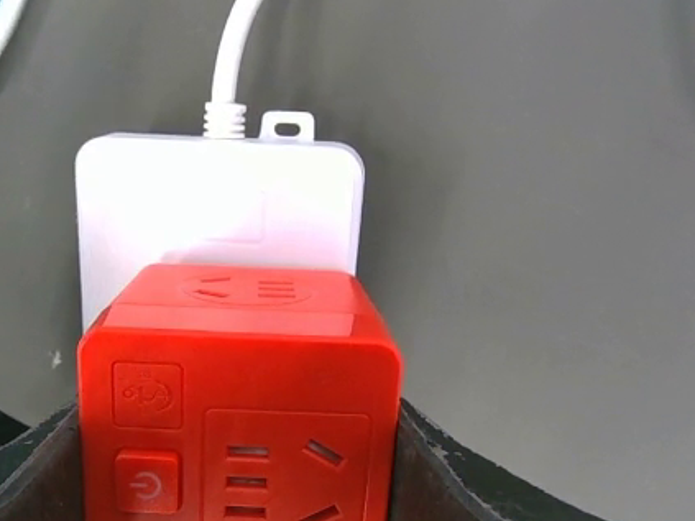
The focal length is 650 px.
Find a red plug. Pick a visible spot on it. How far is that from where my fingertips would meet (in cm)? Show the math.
Where the fingertips would meet: pixel (240, 402), depth ≈ 14.9 cm
Red plug: pixel (240, 387), depth ≈ 11.7 cm
Ahead = object depth - fingertip depth = 11.7 - 14.9 = -3.2 cm
Right of the fingertips ≈ 0.1 cm
Down from the fingertips ≈ -0.7 cm
Distance = √(ahead² + right² + down²) = √((-3.2)² + 0.1² + (-0.7)²) = 3.3 cm
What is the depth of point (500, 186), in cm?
20.5
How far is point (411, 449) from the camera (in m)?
0.116
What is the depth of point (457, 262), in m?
0.213
